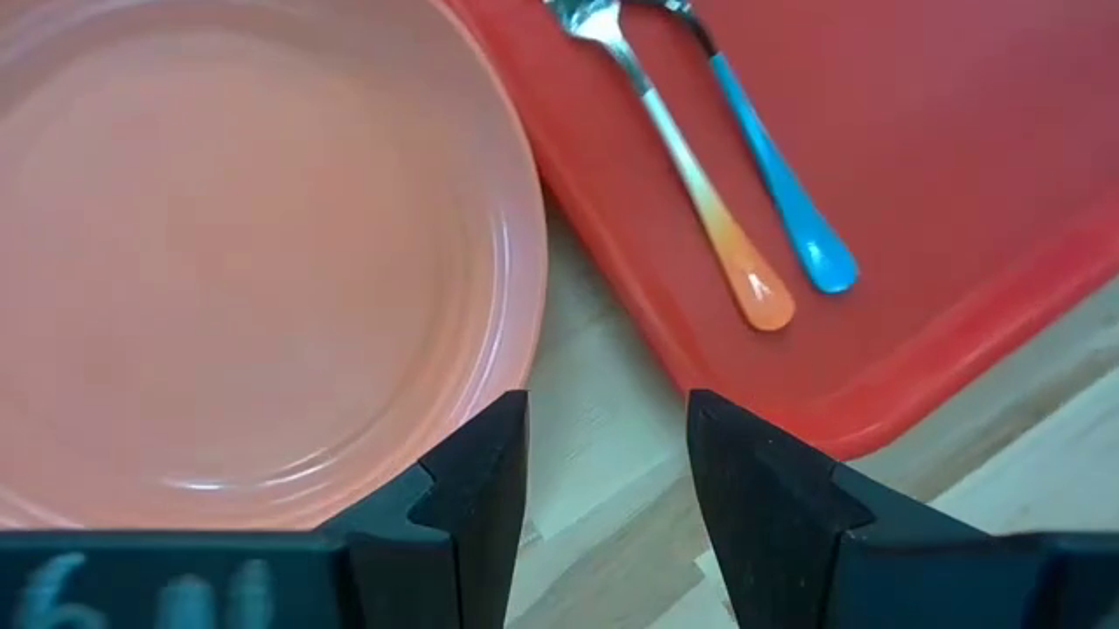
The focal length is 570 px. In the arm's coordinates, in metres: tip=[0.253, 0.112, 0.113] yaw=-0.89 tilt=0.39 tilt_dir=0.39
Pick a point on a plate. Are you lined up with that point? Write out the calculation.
Plate: at (273, 250)
Spot straight below the gripper: (554, 372)
Error right in the picture ~ -0.110 m
Error up in the picture ~ 0.048 m
Picture right, in the arm's axes = (cos(yaw), sin(yaw)) = (cos(-0.89), sin(-0.89)) = (0.629, -0.777)
Picture up, in the arm's axes = (-sin(yaw), cos(yaw)) = (0.777, 0.629)
Move = error right * picture right + error up * picture up = -0.110 * (0.629, -0.777) + 0.048 * (0.777, 0.629) = (-0.032, 0.116) m
Goal = tip + move = (0.253, 0.112) + (-0.032, 0.116) = (0.221, 0.228) m
Length of the move = sqrt((-0.032)**2 + 0.116**2) = 0.120 m
Lined up (within 0.02 m)? 0.120 >= 0.02, so no
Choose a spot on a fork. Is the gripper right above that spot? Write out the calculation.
Fork: at (766, 311)
Spot straight below the gripper: (554, 372)
Error right in the picture ~ 0.090 m
Error up in the picture ~ 0.025 m
Picture right, in the arm's axes = (cos(yaw), sin(yaw)) = (cos(-0.89), sin(-0.89)) = (0.629, -0.777)
Picture up, in the arm's axes = (-sin(yaw), cos(yaw)) = (0.777, 0.629)
Move = error right * picture right + error up * picture up = 0.090 * (0.629, -0.777) + 0.025 * (0.777, 0.629) = (0.076, -0.054) m
Goal = tip + move = (0.253, 0.112) + (0.076, -0.054) = (0.329, 0.058) m
Length of the move = sqrt(0.076**2 + (-0.054)**2) = 0.093 m
Lined up (within 0.02 m)? 0.093 >= 0.02, so no
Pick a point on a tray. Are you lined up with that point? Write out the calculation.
Tray: at (938, 102)
Spot straight below the gripper: (554, 372)
Error right in the picture ~ 0.172 m
Error up in the picture ~ 0.120 m
Picture right, in the arm's axes = (cos(yaw), sin(yaw)) = (cos(-0.89), sin(-0.89)) = (0.629, -0.777)
Picture up, in the arm's axes = (-sin(yaw), cos(yaw)) = (0.777, 0.629)
Move = error right * picture right + error up * picture up = 0.172 * (0.629, -0.777) + 0.120 * (0.777, 0.629) = (0.201, -0.058) m
Goal = tip + move = (0.253, 0.112) + (0.201, -0.058) = (0.454, 0.054) m
Length of the move = sqrt(0.201**2 + (-0.058)**2) = 0.209 m
Lined up (within 0.02 m)? 0.209 >= 0.02, so no
